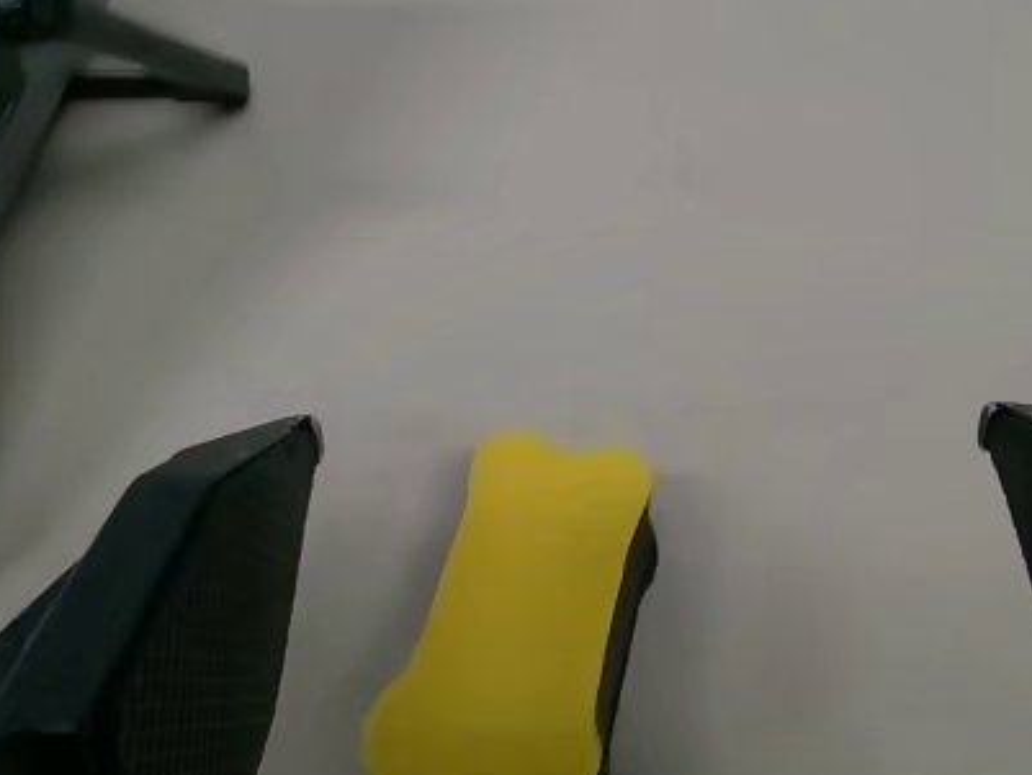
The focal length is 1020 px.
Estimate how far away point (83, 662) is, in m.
0.060
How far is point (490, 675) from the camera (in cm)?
14.9
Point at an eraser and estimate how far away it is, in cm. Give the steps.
Location: (513, 644)
Edge pixels: (424, 630), (624, 666)
Span in pixels = sqrt((624 - 424)**2 + (666 - 630)**2) = 203 px
Physical span ~ 3.1 cm
Distance = focal length * physical span / span in pixels = 1020 * 3.1 / 203 = 15.6 cm
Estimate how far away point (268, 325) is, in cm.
21.5
